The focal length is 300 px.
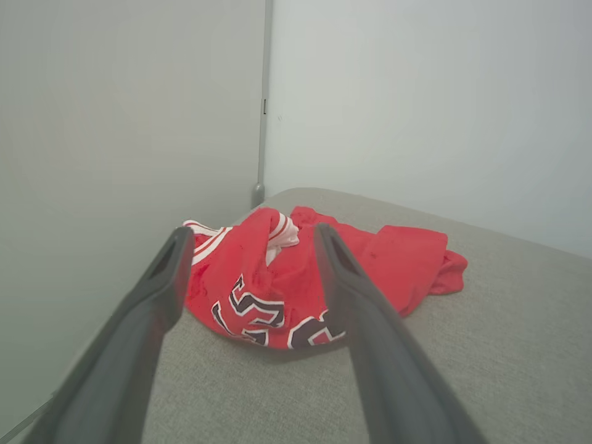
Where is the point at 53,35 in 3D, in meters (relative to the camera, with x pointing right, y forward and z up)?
(-0.290, 0.320, 0.225)

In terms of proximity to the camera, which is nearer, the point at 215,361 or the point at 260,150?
the point at 215,361

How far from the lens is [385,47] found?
0.607m

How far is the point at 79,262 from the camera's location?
17.35 inches

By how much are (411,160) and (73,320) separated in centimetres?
71.4

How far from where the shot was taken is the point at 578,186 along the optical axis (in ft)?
1.860

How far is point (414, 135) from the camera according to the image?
654 mm

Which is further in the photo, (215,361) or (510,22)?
(510,22)

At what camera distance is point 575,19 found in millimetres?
479

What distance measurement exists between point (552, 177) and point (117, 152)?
0.762 m

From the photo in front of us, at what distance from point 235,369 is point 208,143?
48.6cm

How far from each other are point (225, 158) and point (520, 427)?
0.630 m

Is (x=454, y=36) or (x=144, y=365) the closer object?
(x=144, y=365)

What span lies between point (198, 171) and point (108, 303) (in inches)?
11.83

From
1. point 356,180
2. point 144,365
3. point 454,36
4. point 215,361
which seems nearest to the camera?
point 144,365

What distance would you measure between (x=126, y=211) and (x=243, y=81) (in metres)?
0.379

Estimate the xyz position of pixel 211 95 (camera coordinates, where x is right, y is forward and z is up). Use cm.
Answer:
(-16.7, 58.1, 25.3)

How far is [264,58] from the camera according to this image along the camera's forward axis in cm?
69.3

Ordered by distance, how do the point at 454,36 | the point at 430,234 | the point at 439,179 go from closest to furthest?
1. the point at 430,234
2. the point at 454,36
3. the point at 439,179

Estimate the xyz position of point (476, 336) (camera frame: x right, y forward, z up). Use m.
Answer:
(0.164, 0.288, -0.104)

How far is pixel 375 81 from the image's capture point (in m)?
0.642

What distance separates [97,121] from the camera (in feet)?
1.310

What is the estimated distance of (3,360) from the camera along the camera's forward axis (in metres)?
0.377
